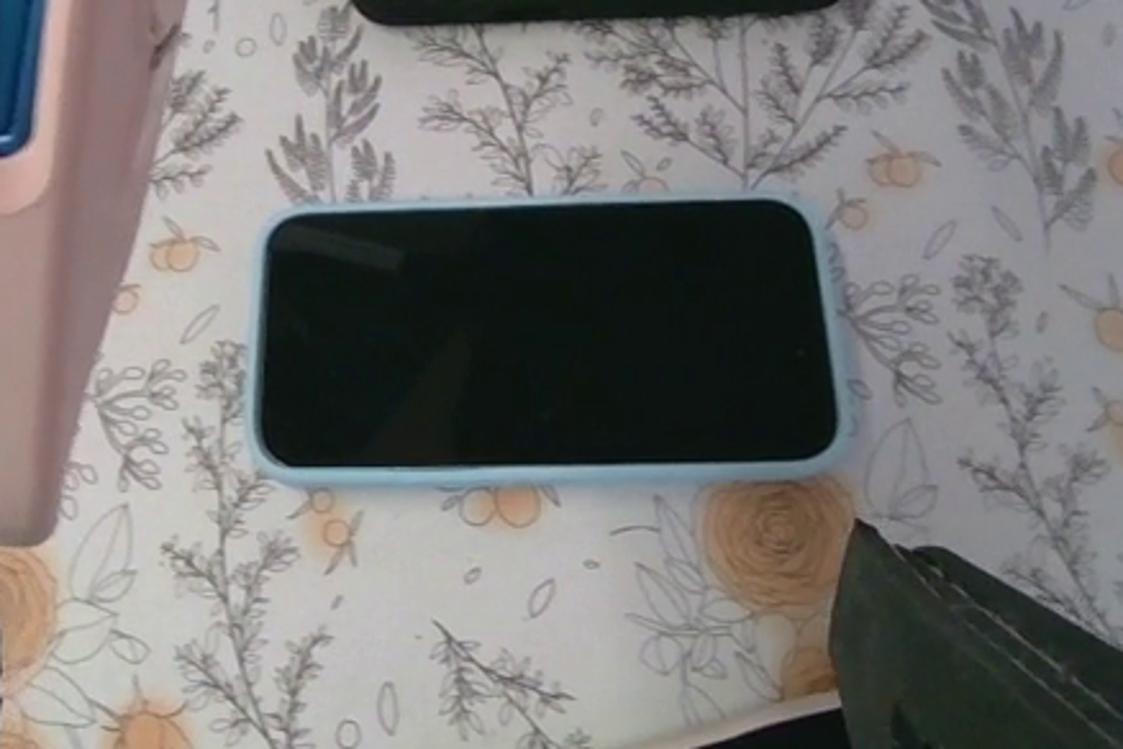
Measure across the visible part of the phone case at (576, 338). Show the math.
Real size ≈ 15.2 cm
Opposite edges: (248, 344), (843, 334)
Size in pixels = √((843 - 248)² + (344 - 334)²) = 595 px
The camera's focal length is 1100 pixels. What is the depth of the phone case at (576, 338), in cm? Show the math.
Distance from the camera = focal length · real size / size in pixels = 1100 · 15.2 / 595 = 28.1 cm
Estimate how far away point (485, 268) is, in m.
0.293
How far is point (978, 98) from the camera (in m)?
0.311
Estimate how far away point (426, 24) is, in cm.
33.3
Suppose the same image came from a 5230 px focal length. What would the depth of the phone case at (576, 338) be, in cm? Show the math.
Distance from the camera = focal length · real size / size in pixels = 5230 · 15.2 / 595 = 133.6 cm
